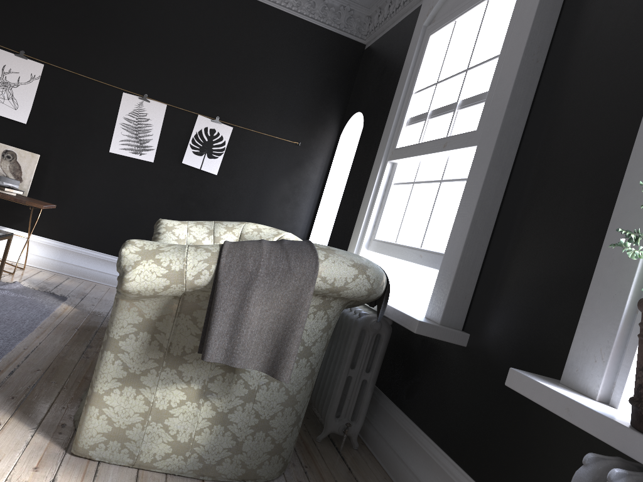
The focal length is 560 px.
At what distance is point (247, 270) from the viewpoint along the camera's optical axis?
2.14 m

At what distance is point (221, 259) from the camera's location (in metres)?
2.12

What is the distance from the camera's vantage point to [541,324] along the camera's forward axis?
234cm

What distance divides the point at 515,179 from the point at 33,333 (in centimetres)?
317

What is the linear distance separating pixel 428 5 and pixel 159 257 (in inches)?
133

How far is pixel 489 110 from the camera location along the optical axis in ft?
9.81

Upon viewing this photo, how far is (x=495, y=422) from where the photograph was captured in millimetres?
2436

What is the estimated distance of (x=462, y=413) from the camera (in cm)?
269

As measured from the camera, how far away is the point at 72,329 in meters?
4.06

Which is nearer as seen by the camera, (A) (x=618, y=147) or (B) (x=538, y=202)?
(A) (x=618, y=147)

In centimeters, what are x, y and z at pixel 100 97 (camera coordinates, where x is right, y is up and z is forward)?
(-236, 165, 594)

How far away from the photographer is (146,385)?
2314 mm

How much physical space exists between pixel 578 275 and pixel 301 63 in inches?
195

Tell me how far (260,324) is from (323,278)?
0.31 meters

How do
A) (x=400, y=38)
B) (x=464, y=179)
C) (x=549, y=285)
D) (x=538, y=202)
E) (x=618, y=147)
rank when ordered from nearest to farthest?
(x=618, y=147) → (x=549, y=285) → (x=538, y=202) → (x=464, y=179) → (x=400, y=38)

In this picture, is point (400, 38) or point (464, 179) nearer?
point (464, 179)

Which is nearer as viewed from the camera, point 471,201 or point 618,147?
point 618,147

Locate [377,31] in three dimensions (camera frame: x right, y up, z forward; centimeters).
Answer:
(61, 244, 615)

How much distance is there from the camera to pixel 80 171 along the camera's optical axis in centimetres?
596

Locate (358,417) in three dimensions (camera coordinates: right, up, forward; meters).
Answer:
(0.22, -0.99, 3.34)

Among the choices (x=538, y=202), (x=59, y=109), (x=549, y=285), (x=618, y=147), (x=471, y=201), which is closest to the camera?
(x=618, y=147)

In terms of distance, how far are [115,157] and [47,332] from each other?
2.73 m

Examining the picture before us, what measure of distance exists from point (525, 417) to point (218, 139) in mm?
4869
